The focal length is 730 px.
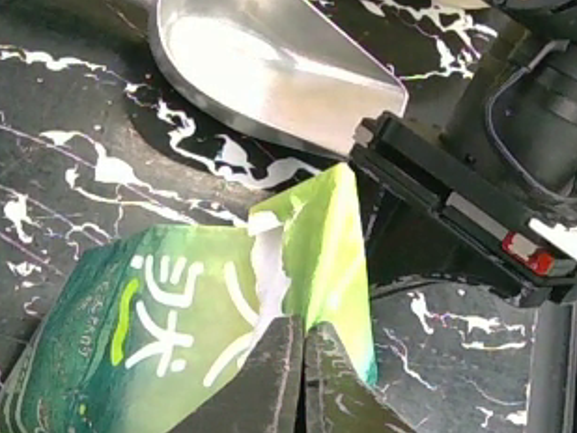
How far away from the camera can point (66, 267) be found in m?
0.330

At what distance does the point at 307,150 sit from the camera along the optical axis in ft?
1.228

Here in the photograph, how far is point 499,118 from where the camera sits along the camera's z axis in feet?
0.895

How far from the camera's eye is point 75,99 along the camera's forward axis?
356mm

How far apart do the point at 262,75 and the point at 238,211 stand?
2.93 inches

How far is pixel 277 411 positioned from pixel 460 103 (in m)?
0.221

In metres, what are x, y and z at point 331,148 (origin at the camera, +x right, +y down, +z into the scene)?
(0.022, -0.034, 0.372)

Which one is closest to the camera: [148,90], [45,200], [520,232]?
[520,232]

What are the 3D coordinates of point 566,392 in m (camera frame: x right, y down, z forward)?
(0.166, 0.105, 0.423)

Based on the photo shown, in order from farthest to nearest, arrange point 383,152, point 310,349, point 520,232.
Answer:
point 383,152 → point 520,232 → point 310,349

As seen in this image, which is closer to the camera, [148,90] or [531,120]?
[531,120]

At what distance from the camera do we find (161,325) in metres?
0.180

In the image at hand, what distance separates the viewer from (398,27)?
0.447m

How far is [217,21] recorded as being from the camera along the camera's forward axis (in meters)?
0.369

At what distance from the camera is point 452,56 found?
456 mm

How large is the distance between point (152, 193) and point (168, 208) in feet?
0.035

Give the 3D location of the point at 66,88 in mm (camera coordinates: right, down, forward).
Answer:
(-107, -61, 355)

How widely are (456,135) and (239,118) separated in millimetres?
117

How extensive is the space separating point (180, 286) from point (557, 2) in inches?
5.05

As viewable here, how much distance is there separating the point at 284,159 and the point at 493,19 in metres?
0.192

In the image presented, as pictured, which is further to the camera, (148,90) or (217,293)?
(148,90)

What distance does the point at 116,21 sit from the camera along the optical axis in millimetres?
376

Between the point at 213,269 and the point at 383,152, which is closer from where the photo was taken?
the point at 213,269
